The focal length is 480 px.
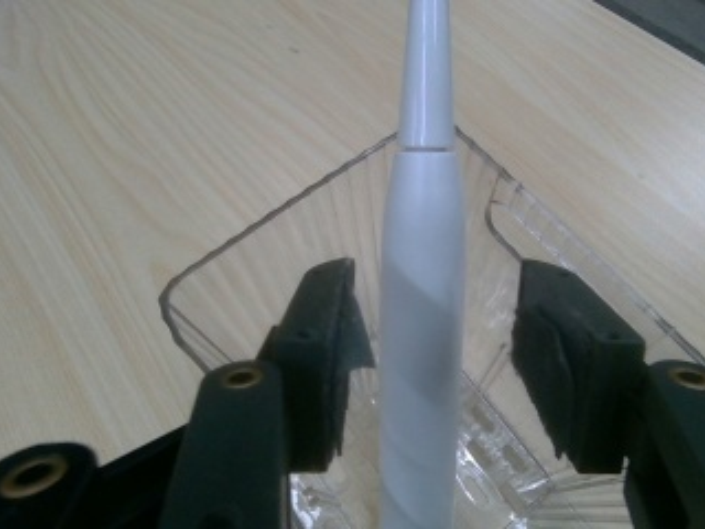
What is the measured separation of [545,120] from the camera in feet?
0.934

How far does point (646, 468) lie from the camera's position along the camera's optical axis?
6.5 centimetres

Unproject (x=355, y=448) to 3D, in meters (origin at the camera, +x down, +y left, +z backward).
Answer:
(0.076, -0.002, -0.199)

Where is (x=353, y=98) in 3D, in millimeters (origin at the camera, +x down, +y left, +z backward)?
(-105, -1, -303)

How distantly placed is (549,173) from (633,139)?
0.061 meters

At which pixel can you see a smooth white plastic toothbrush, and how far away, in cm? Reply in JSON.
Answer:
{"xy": [426, 274], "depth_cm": 10.8}

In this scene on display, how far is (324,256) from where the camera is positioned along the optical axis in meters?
0.154

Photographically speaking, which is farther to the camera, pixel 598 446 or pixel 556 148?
pixel 556 148

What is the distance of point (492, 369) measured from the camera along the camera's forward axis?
195 mm

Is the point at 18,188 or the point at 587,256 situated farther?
the point at 18,188

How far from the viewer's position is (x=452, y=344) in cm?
11.5

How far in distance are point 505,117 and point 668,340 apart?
156 millimetres

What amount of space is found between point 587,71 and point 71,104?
332 mm

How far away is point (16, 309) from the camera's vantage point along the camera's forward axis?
24.4 centimetres

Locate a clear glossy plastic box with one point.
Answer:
[258,265]

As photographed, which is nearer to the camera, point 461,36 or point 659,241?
point 659,241

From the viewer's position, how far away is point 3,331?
239mm

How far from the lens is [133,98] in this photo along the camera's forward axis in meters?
0.314

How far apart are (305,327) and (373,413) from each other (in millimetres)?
141
